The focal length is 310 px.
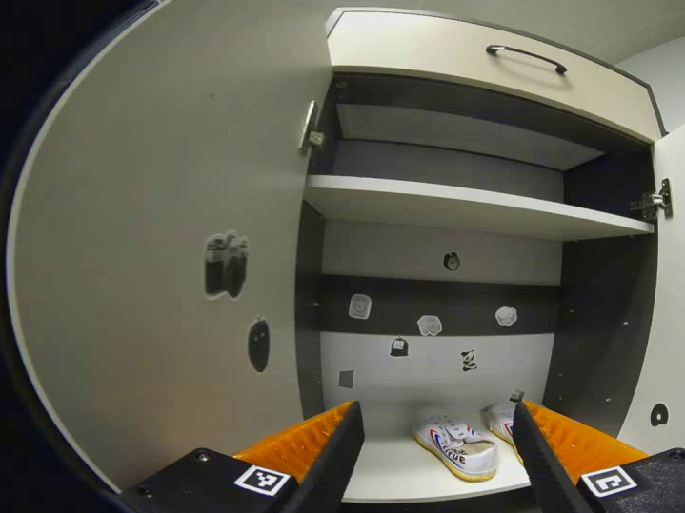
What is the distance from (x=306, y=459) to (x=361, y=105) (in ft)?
1.552

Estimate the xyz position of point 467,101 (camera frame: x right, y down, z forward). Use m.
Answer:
(0.140, -0.230, 0.320)

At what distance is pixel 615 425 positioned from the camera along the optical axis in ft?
0.837

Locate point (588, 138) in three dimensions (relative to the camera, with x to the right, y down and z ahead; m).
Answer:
(0.340, -0.213, 0.308)

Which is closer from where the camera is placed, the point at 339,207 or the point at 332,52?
the point at 332,52

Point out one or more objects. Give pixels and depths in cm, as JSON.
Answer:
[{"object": "dark handle", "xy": [561, 69], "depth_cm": 25.3}]

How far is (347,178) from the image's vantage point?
310 millimetres

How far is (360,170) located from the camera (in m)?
0.564

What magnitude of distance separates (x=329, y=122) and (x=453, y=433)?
1.797ft

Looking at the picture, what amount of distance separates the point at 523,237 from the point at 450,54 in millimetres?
417

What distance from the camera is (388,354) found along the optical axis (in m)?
0.536

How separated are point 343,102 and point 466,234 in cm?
34.6

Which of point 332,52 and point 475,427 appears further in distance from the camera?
point 475,427

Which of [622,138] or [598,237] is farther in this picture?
[598,237]

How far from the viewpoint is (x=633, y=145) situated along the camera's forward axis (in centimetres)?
26.5

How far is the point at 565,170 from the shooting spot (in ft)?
1.625

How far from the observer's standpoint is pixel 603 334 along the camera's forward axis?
346mm

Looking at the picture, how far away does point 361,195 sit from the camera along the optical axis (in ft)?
1.100
